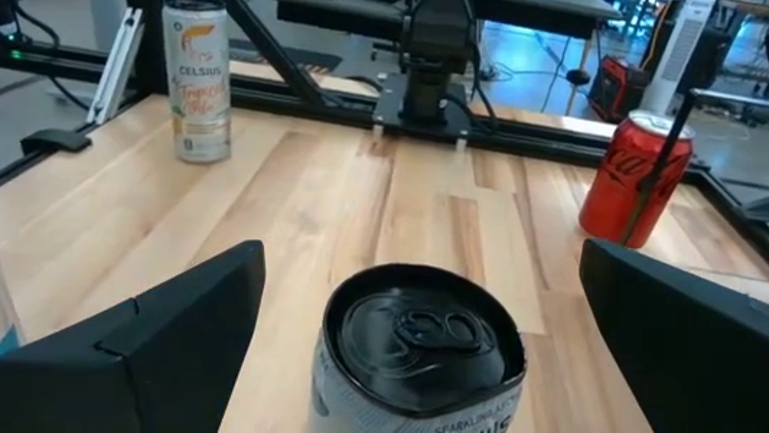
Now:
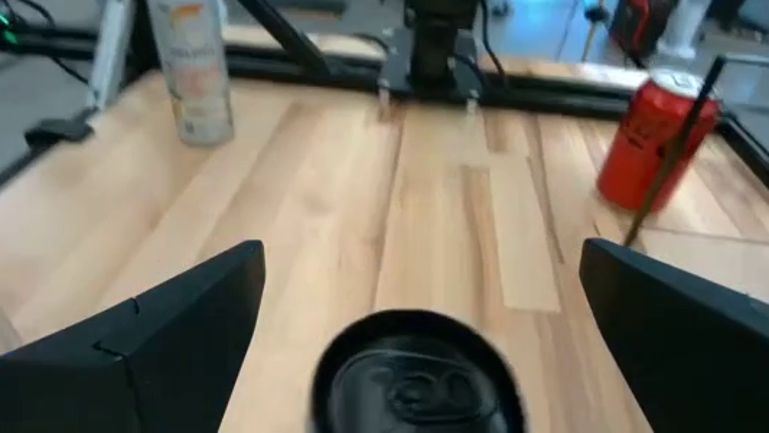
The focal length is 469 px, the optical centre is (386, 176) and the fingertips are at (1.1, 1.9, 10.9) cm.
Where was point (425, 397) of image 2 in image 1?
[430, 329]
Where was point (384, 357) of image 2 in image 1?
[390, 299]
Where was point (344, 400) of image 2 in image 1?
[353, 332]
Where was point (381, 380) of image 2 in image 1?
[388, 315]
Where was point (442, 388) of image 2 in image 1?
[445, 325]
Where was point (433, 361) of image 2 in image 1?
[436, 305]
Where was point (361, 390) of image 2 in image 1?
[369, 323]
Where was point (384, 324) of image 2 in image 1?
[388, 275]
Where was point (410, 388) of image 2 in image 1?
[416, 323]
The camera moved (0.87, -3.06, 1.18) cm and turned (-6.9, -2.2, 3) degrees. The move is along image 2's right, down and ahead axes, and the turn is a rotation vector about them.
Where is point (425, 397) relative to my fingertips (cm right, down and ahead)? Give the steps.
Match in image 1: (430, 329)
Lens distortion: small
Without the rotation = (430, 329) rotated by (6.9, 2.2, -3) degrees = (453, 266)
Shift in y = 266 - 397 = -131 px
Pixels from centre = 266 - 176 = 90 px
Depth = (focal length · move down - pixels from centre · move ahead) / shift = (469 · (-3.06) - 90 · 1.18) / (-131) = (-1435.14 - 106.2) / (-131) = -1541.34 / (-131) = 11.8 cm
Right of the camera = (x - centre x) · depth / focal length = (425 - 386) · 11.8 / 469 = 1.0 cm
Down from the camera = (y - centre y) · depth / focal length = (397 - 176) · 11.8 / 469 = 5.6 cm
Offset = (right, down, depth) - fingertips = (1.0, 5.6, 11.8) - (1.1, 1.9, 10.9) = (-0.1, 3.7, 0.9) cm
Between the fingers? no
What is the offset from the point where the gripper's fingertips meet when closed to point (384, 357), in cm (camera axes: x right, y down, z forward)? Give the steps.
Match in image 1: (390, 299)
Lens distortion: small
Without the rotation = (390, 299) rotated by (6.9, 2.2, -3) degrees = (413, 240)
Shift in y = 240 - 357 = -117 px
Pixels from centre = 240 - 176 = 64 px
Depth = (focal length · move down - pixels from centre · move ahead) / shift = (469 · (-3.06) - 64 · 1.18) / (-117) = (-1435.14 - 75.52) / (-117) = -1510.66 / (-117) = 12.9 cm
Right of the camera = (x - centre x) · depth / focal length = (384 - 386) · 12.9 / 469 = -0.1 cm
Down from the camera = (y - centre y) · depth / focal length = (357 - 176) · 12.9 / 469 = 5.0 cm
Offset = (right, down, depth) - fingertips = (-0.1, 5.0, 12.9) - (1.1, 1.9, 10.9) = (-1.2, 3.1, 2.0) cm
Between the fingers? no
